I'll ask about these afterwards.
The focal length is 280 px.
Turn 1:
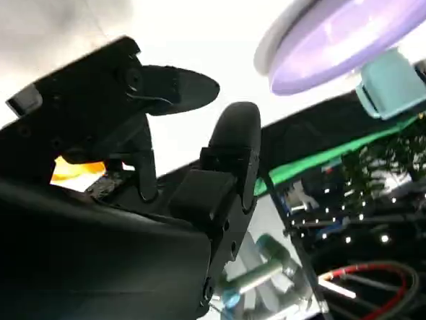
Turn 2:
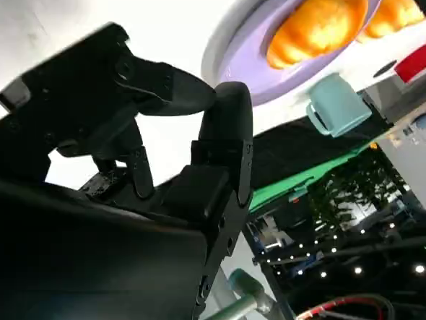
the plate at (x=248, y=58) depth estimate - 31.0 centimeters
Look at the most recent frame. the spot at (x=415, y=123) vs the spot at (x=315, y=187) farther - the spot at (x=315, y=187)
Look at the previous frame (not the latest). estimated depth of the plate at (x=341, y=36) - 30.6 centimeters
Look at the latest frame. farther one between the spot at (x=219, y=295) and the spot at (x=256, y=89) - the spot at (x=219, y=295)
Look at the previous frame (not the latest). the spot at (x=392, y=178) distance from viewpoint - 393.7 centimeters
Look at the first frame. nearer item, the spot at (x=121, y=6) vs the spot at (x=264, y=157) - the spot at (x=121, y=6)
